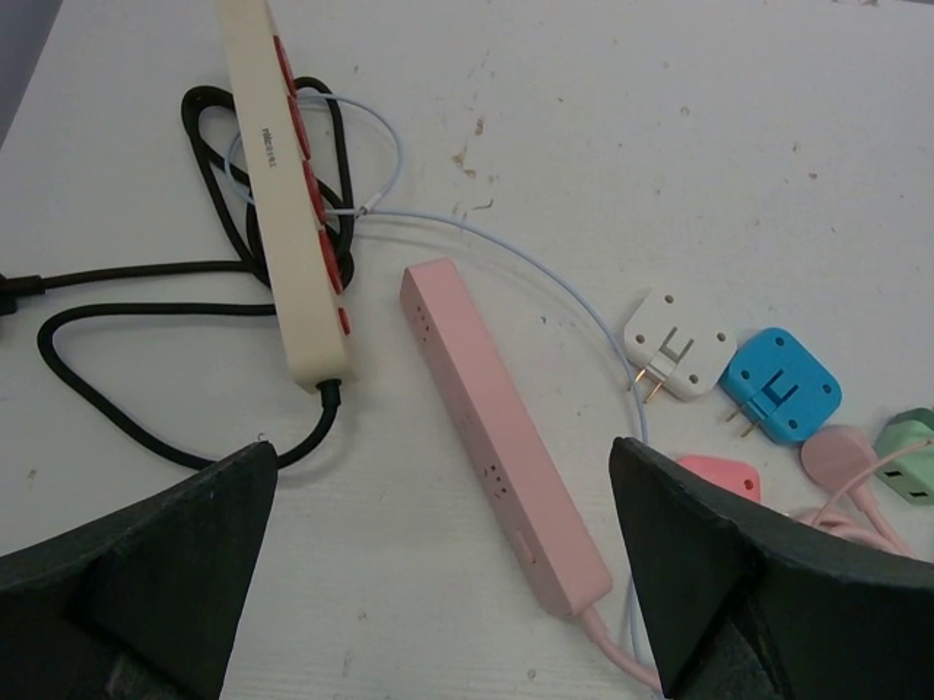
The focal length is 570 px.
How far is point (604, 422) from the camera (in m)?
0.34
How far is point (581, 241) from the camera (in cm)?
38.4
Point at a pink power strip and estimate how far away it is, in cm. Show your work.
Pixel: (482, 416)
Edge pixels: (413, 265), (610, 659)
Size in pixels = √((610 - 413)² + (659 - 265)²) = 441 px
Physical size ≈ 22.9 cm
Distance from the camera = focal length × physical size / size in pixels = 570 × 22.9 / 441 = 29.6 cm
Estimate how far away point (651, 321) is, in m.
0.35
